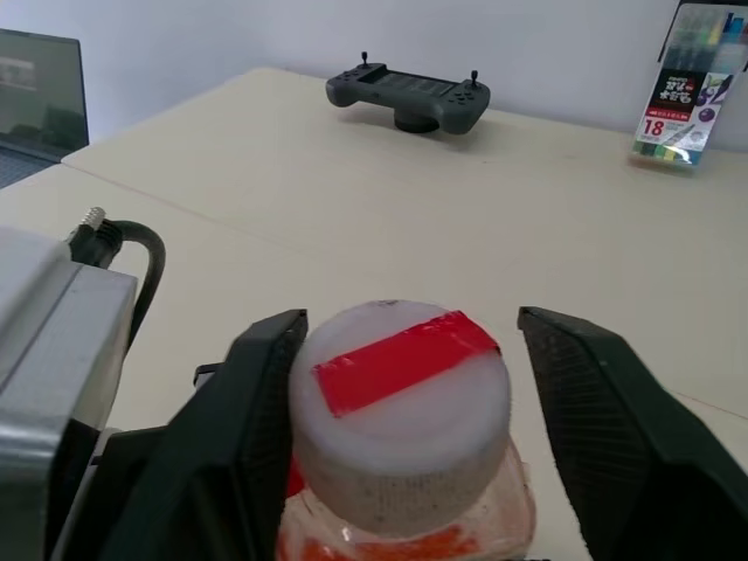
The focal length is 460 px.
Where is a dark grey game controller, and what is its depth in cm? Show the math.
Pixel: (408, 96)
Opposite edges: (326, 82), (485, 109)
Apparent size = √((485 - 326)² + (109 - 82)²) = 161 px
Actual size ≈ 20.8 cm
Distance from the camera = focal length · actual size / apparent size = 460 · 20.8 / 161 = 59.4 cm
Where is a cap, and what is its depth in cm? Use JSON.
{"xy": [397, 408], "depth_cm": 7.5}
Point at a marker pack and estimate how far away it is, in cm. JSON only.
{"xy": [691, 89], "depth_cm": 46.1}
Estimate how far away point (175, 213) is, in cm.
47.9
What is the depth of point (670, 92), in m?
0.47
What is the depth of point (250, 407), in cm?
6.3
